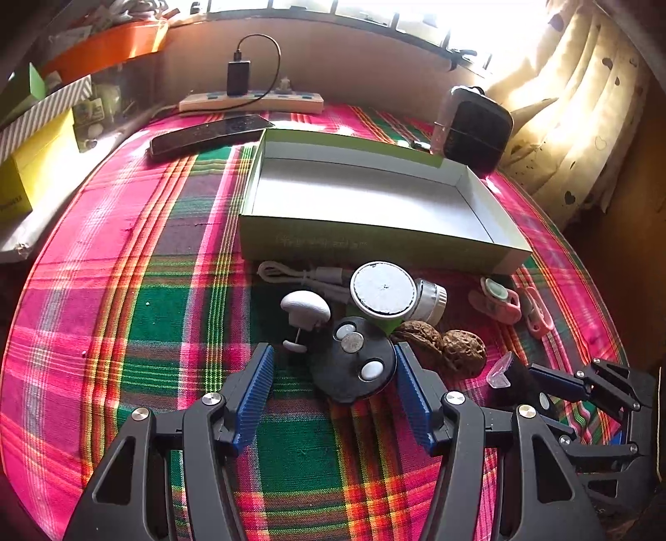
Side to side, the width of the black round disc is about 3.9 centimetres.
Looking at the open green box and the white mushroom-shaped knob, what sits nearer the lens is the white mushroom-shaped knob.
